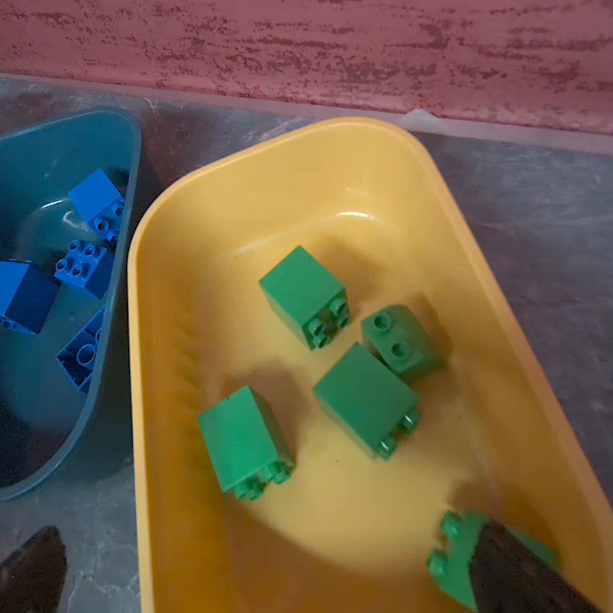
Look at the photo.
Query: What is the forward (approach-axis) distance from the jaw tips to the green brick at (454, 558), in centimeters?
Result: 4.5 centimeters
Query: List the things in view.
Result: In view are a yellow tub, a teal tub, green toy bricks, blue toy bricks and dark gripper tips.
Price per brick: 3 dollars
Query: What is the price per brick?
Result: Each brick costs 3 dollars.
Query: Using the camera on my hand, how far up or down is the yellow tub at (263, 208) from where I point, in centimeters?
Result: 2.4 centimeters up
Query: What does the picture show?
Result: A yellow tub holding green toy bricks sits beside a teal tub holding blue toy bricks on a grey surface.
